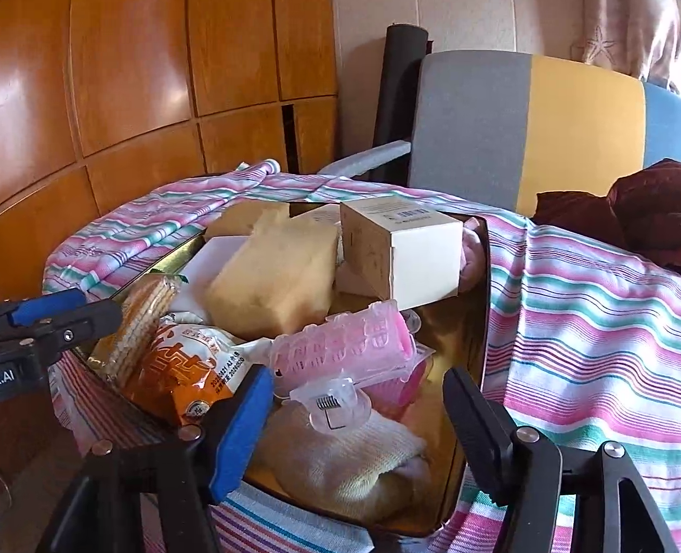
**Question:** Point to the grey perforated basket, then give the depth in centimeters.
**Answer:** I don't see a grey perforated basket.

**Question:** Guess how far the pink hair-roller pack is from the lens. Tell me briefly.
**Answer:** About 13.1 centimeters.

